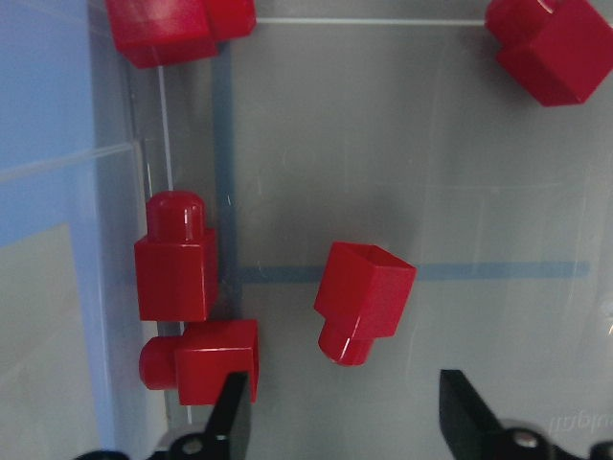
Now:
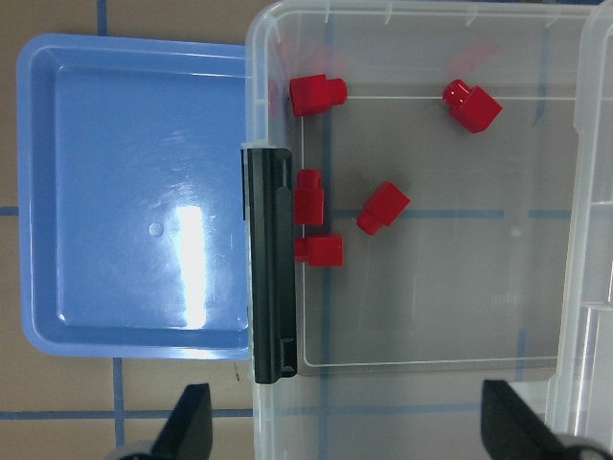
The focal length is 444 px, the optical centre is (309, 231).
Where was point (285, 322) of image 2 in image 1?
out of view
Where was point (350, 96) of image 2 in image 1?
[267, 17]
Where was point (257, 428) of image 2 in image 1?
out of view
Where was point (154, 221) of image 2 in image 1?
out of view
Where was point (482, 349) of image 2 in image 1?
out of view
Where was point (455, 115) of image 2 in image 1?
[513, 65]
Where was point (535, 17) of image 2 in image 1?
out of view
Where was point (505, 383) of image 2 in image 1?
on the gripper
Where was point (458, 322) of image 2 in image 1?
out of view
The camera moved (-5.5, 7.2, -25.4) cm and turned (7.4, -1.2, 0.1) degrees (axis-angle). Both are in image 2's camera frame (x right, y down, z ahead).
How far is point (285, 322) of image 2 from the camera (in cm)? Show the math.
Same point in image 1: out of view, so can't triangulate
Depth ≈ 32.2 cm
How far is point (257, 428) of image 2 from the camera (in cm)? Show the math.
Same point in image 1: out of view, so can't triangulate
Depth ≈ 33.5 cm
